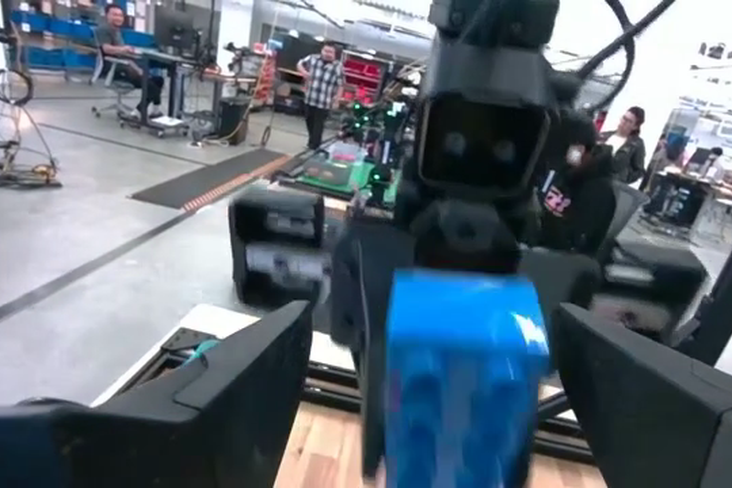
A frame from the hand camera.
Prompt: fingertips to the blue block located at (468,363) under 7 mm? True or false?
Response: False

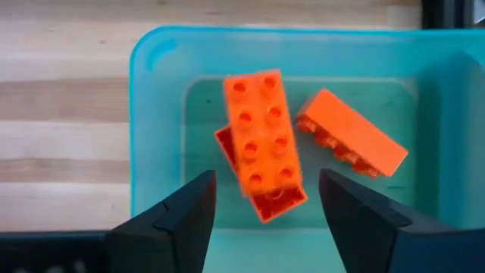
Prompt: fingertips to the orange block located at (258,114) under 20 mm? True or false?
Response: False

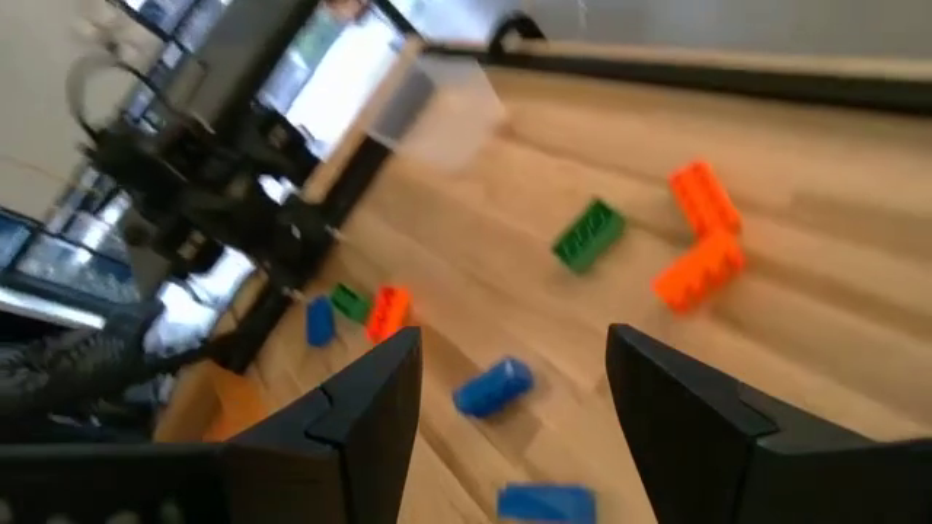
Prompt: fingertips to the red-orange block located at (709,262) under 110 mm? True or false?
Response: False

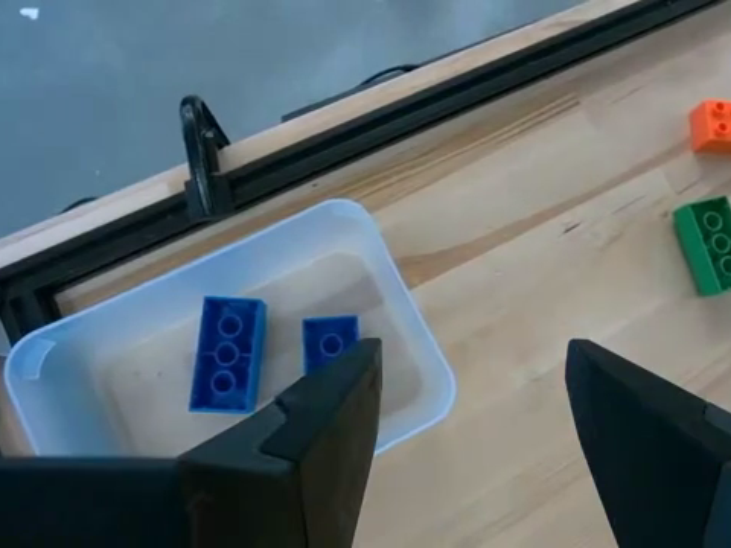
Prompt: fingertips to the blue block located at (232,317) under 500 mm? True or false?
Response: True

